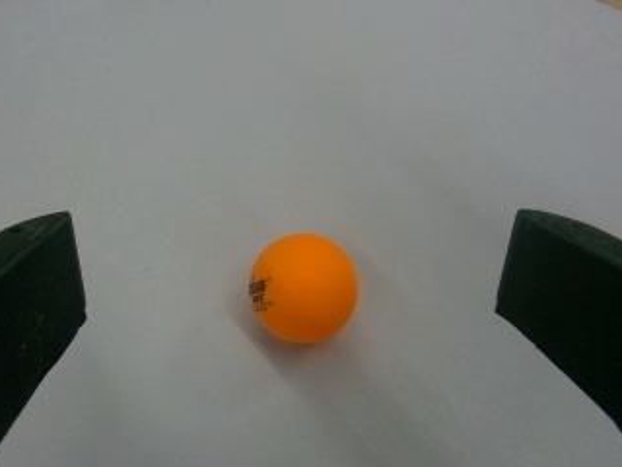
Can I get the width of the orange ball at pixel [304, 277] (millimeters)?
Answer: 37mm
